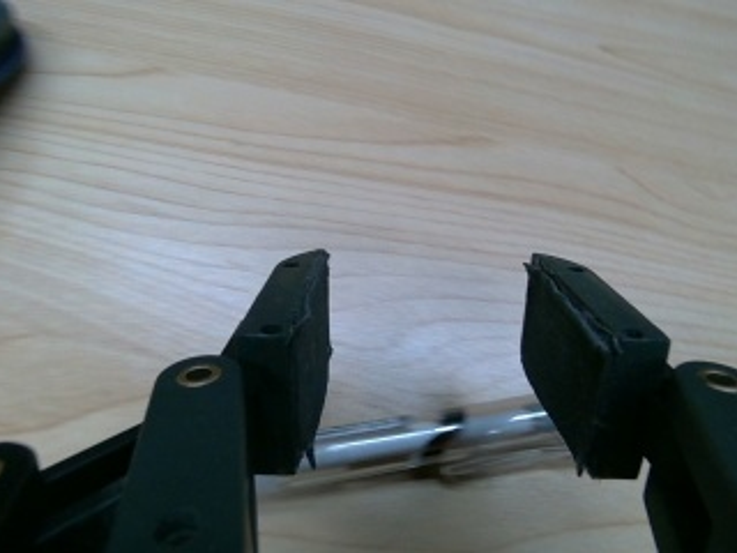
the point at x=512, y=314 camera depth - 0.14 m.
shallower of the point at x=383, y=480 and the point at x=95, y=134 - The point at x=383, y=480.
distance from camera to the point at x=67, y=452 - 0.11 m.
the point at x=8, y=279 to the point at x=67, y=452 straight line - 0.05 m.
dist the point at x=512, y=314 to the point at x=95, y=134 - 0.14 m.
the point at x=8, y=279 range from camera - 0.13 m.
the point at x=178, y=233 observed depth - 0.14 m.
